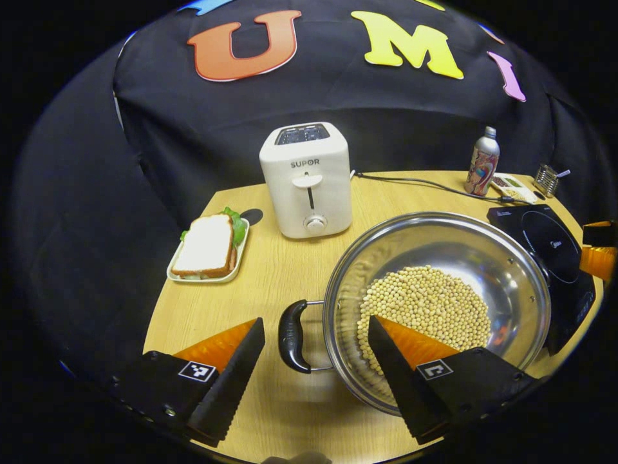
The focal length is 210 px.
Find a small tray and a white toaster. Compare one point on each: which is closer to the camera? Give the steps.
Small tray: pixel (228, 278), depth ≈ 26.0 cm
White toaster: pixel (305, 155), depth ≈ 22.1 cm
Comparison: 22.1 < 26.0
Answer: white toaster
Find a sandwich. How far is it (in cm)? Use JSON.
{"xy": [214, 237], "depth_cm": 29.1}
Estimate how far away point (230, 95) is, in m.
0.35
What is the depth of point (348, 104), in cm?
41.6
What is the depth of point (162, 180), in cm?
45.7
